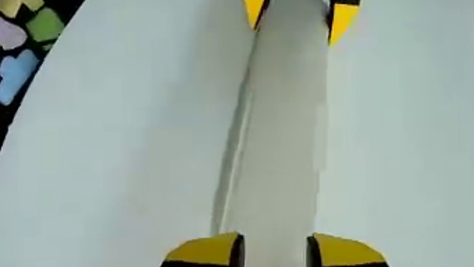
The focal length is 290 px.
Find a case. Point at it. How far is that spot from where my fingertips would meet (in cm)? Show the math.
Where the fingertips would meet: at (301, 222), depth ~ 12.8 cm
Case: at (289, 175), depth ~ 17.1 cm
Forward = object depth - fingertip depth = 17.1 - 12.8 = 4.3 cm
Right of the fingertips ~ -0.4 cm
Down from the fingertips ~ -1.2 cm
Straight-line distance = sqrt(forward**2 + right**2 + down**2) = sqrt(4.3**2 + (-0.4)**2 + (-1.2)**2) = 4.5 cm
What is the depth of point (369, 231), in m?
0.198
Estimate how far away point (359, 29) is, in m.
0.302
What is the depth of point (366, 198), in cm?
21.1
